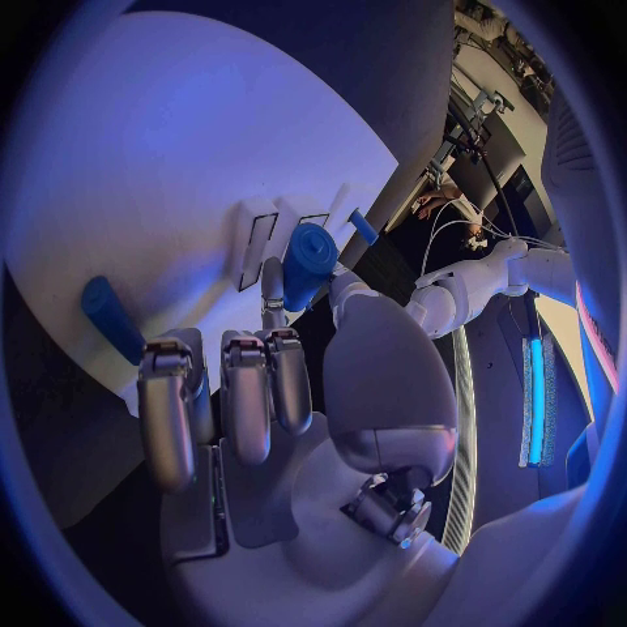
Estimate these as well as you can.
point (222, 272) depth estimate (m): 0.111
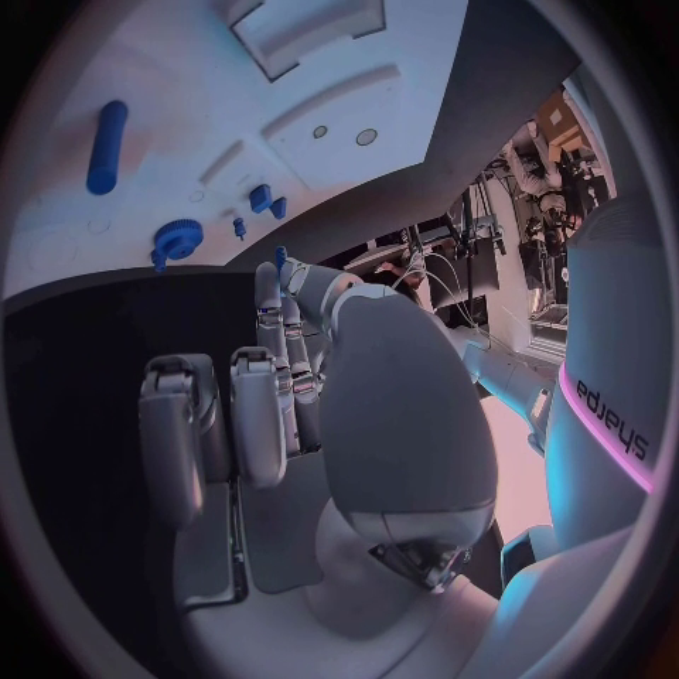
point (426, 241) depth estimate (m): 1.239
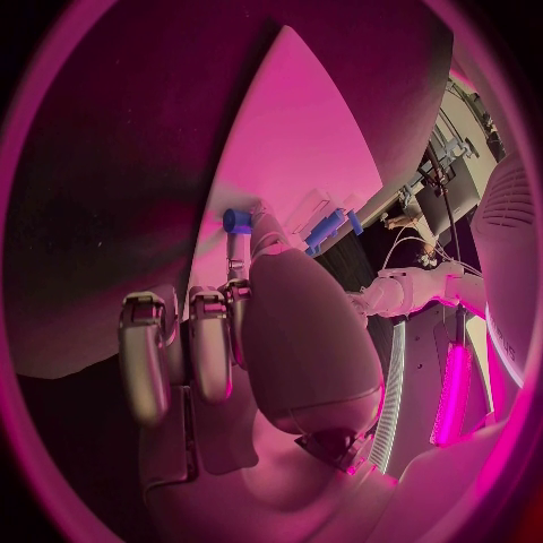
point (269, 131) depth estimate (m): 0.067
